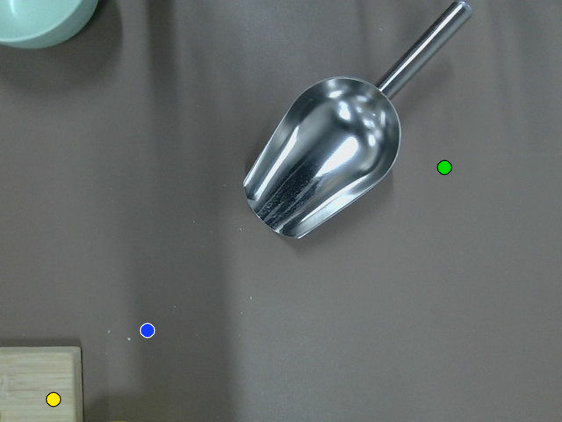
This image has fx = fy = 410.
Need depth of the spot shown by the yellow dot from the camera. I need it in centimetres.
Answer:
35.6 cm
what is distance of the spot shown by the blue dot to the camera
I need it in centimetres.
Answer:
37.2 cm
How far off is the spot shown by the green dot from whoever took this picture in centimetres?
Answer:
37.1 cm
